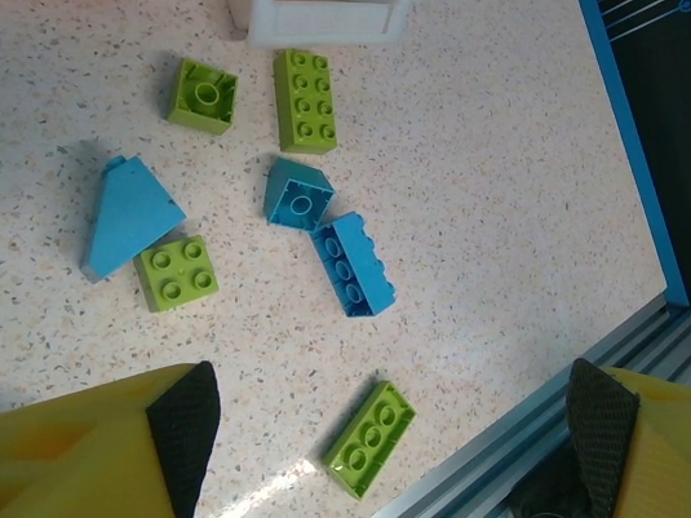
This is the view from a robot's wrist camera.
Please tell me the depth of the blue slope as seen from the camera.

23.4 cm

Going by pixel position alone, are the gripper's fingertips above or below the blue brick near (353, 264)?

below

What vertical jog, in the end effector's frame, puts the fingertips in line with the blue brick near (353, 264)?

9.6 cm down

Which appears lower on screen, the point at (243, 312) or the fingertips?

the fingertips

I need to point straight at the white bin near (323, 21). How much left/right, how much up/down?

4.7 cm to the left, then 3.3 cm up

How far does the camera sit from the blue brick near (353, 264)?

30.5 cm

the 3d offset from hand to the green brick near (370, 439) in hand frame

1.5 cm to the left, then 20.0 cm down, then 14.6 cm forward

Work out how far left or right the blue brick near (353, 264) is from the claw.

2.5 cm to the left

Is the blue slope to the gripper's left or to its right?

left

